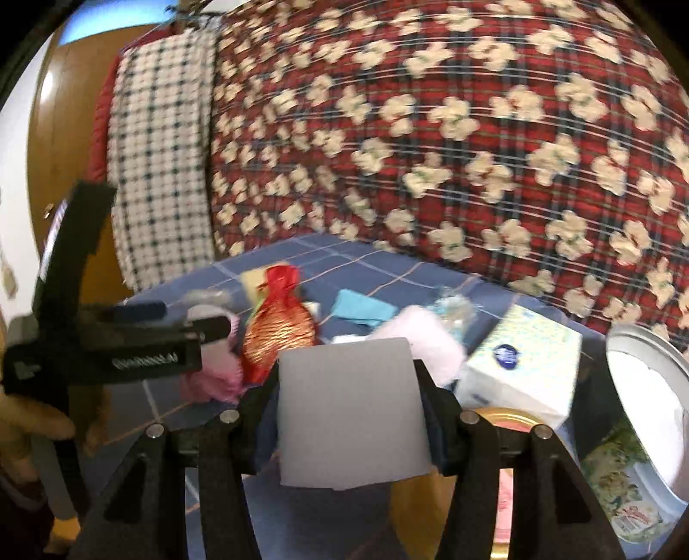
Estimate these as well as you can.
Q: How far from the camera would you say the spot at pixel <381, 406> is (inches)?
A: The camera is separated from the spot at pixel <381, 406> by 3.5 inches.
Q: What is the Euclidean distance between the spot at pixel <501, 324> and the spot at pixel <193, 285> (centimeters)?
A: Measured point to point, the spot at pixel <501, 324> and the spot at pixel <193, 285> are 42.0 centimeters apart.
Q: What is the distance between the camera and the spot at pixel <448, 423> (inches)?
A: The estimated depth of the spot at pixel <448, 423> from the camera is 2.9 inches.
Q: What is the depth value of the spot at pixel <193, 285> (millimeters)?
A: Looking through the camera, the spot at pixel <193, 285> is about 370 millimeters away.
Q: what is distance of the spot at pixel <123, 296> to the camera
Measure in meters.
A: The spot at pixel <123, 296> is at a depth of 0.783 meters.
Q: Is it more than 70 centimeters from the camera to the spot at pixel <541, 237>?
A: Nope.
